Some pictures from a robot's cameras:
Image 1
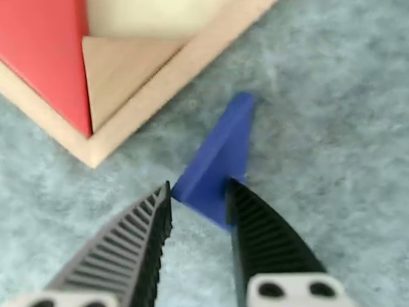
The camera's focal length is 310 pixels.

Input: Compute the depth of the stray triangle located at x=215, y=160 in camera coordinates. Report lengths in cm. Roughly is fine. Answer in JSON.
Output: {"answer_cm": 12}
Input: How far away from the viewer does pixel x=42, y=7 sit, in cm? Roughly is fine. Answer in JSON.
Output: {"answer_cm": 10}
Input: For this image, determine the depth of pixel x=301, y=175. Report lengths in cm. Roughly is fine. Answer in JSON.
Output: {"answer_cm": 14}
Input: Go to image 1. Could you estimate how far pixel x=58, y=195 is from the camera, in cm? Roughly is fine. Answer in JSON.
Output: {"answer_cm": 14}
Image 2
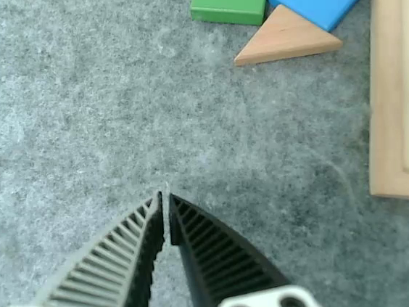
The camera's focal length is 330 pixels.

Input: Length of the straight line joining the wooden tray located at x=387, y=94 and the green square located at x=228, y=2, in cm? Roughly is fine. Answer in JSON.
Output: {"answer_cm": 5}
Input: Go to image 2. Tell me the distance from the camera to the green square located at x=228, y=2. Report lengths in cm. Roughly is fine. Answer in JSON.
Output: {"answer_cm": 10}
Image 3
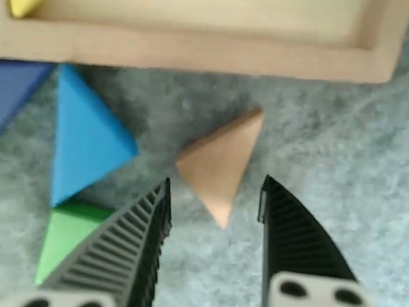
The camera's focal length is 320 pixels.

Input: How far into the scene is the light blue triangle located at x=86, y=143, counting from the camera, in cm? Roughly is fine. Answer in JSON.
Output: {"answer_cm": 9}
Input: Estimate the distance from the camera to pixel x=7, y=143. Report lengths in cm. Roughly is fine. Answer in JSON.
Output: {"answer_cm": 11}
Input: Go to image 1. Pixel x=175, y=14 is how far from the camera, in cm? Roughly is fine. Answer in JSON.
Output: {"answer_cm": 11}
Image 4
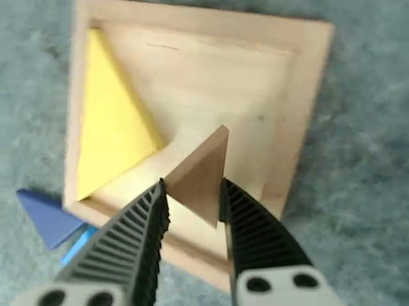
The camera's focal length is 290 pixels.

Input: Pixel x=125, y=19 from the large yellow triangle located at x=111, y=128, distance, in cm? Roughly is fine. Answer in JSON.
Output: {"answer_cm": 5}
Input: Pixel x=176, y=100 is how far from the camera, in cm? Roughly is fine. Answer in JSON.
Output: {"answer_cm": 13}
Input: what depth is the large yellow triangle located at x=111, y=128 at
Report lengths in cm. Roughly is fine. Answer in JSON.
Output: {"answer_cm": 14}
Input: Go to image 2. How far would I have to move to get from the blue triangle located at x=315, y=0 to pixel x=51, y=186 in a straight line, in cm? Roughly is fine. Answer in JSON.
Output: {"answer_cm": 9}
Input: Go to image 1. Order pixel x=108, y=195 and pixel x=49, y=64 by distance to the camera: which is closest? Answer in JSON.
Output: {"answer": "pixel x=49, y=64"}
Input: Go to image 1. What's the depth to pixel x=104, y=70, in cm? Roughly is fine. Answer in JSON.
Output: {"answer_cm": 11}
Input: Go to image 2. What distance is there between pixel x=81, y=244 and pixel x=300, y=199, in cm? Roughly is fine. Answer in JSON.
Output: {"answer_cm": 6}
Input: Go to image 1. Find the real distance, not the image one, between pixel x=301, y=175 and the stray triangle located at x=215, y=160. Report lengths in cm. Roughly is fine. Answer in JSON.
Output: {"answer_cm": 4}
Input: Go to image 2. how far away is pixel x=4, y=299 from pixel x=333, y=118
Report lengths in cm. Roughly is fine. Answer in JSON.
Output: {"answer_cm": 11}
